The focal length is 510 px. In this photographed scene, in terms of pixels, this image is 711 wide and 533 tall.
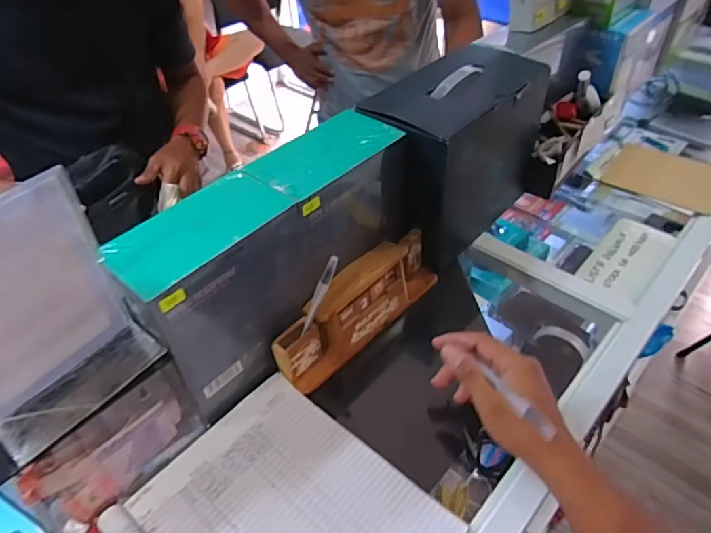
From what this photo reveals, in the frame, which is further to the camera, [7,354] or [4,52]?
[4,52]

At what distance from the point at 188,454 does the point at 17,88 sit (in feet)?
2.365

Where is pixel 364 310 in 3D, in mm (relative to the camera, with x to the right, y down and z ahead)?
(10, 50, 578)

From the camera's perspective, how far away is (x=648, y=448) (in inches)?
60.59

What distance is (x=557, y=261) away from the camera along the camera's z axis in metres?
1.073

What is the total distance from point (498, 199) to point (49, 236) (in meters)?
0.538

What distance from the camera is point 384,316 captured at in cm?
60.1

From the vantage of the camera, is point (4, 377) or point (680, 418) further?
point (680, 418)

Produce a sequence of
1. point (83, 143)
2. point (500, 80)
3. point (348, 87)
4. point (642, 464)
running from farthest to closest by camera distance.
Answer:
point (642, 464) > point (348, 87) > point (83, 143) > point (500, 80)

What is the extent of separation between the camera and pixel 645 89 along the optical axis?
1.292 meters

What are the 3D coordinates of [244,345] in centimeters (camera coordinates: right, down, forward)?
(-11.4, 8.1, 52.3)

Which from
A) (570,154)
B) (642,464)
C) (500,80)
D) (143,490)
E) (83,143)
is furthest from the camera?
(642,464)

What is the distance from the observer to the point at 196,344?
46.0 cm

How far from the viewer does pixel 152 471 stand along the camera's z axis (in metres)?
0.489

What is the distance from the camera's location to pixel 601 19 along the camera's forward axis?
734mm

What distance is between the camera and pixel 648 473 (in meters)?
1.476

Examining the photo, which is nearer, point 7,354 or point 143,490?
point 7,354

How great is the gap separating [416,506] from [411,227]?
12.74 inches

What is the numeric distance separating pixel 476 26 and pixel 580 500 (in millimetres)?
911

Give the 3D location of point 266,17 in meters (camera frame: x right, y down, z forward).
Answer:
(-0.207, -0.583, 1.196)

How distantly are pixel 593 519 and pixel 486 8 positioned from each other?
3.111ft

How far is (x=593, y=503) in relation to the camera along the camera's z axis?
0.422 metres

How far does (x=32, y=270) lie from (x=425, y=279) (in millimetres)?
440
